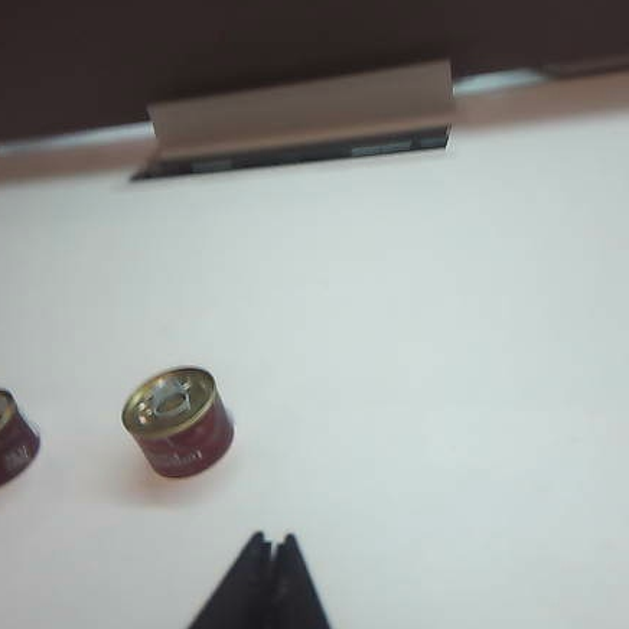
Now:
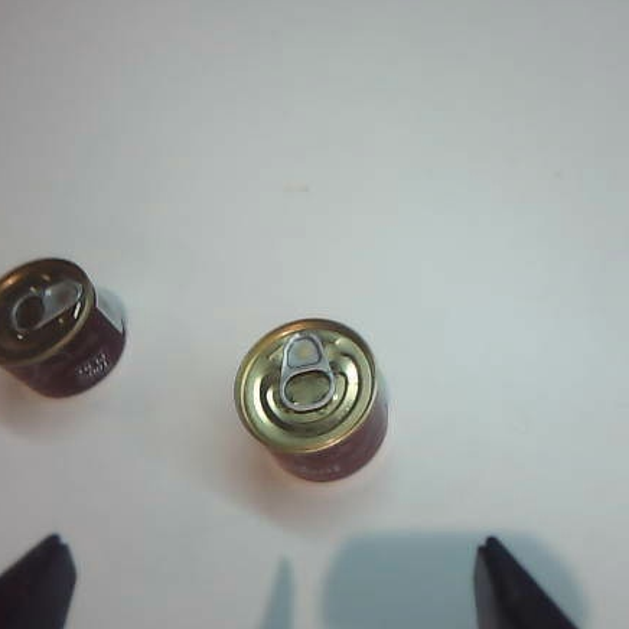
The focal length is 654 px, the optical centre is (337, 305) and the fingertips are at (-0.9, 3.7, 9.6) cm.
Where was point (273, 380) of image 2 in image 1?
[149, 405]
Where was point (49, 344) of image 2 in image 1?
out of view
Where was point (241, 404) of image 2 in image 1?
[128, 422]
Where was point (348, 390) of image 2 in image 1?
[197, 399]
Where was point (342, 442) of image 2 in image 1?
[195, 423]
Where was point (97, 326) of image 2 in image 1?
[19, 424]
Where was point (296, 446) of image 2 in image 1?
[165, 432]
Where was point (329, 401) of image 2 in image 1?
[185, 408]
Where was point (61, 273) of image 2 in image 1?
out of view
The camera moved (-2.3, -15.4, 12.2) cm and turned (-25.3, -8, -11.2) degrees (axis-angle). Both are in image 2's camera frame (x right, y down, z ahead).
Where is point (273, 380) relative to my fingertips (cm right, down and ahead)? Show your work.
Match in image 1: (149, 405)
Lens distortion: small
With the camera's turn undone = (149, 405) rotated by (25.3, 8, 11.2) degrees = (253, 82)
Parallax in y = 82 - 380 = -298 px
Pixels from centre = 82 - 305 = -223 px
Depth = (focal length · move down - pixels from centre · move ahead) / parallax = (654 · (-15.4) - (-223) · 12.2) / (-298) = (-10071.6 - (-2720.6)) / (-298) = -7351 / (-298) = 24.7 cm
Right of the camera = (x - centre x) · depth / focal length = (273 - 337) · 24.7 / 654 = -2.4 cm
Down from the camera = (y - centre y) · depth / focal length = (380 - 305) · 24.7 / 654 = 2.8 cm
From the fingertips = (right, down, depth) - fingertips = (-2.4, 2.8, 24.7) - (-0.9, 3.7, 9.6) = (-1.5, -0.9, 15.1) cm
Between the fingers? no
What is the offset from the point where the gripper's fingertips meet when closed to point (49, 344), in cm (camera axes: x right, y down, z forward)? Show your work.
Match in image 1: out of view, so can't triangulate
Depth by eye ≈ 27.8 cm
Right of the camera ≈ -12.1 cm
Down from the camera ≈ 1.6 cm
From the fingertips = (right, down, depth) - fingertips = (-12.1, 1.6, 27.8) - (-0.9, 3.7, 9.6) = (-11.2, -2.1, 18.2) cm
Between the fingers? no
